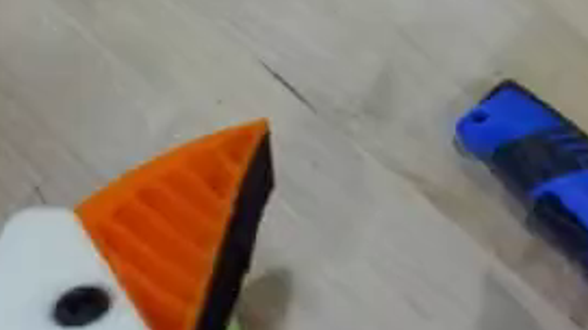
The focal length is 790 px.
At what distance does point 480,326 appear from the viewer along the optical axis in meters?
0.377

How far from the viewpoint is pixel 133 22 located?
405mm

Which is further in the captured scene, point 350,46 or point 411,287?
point 350,46

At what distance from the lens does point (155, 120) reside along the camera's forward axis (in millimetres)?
391

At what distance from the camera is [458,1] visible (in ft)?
1.408

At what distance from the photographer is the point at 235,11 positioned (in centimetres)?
41.3

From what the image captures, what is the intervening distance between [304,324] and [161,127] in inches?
4.52

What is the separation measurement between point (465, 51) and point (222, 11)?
130 mm

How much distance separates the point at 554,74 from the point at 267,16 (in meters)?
0.159

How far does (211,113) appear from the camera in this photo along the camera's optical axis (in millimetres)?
395

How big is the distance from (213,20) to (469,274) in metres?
0.181

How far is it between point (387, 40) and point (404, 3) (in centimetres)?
2.6

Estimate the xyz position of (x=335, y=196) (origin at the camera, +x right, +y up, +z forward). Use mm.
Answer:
(21, -15, 389)

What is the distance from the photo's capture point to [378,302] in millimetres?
376

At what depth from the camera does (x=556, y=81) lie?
0.420m

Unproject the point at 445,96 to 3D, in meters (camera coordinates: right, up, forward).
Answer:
(0.080, 0.036, 0.411)

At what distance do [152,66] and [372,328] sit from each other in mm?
164

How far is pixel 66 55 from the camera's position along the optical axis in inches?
15.60

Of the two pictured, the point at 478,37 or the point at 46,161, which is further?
the point at 478,37

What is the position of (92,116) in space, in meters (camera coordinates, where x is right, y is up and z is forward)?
(-0.093, 0.024, 0.389)
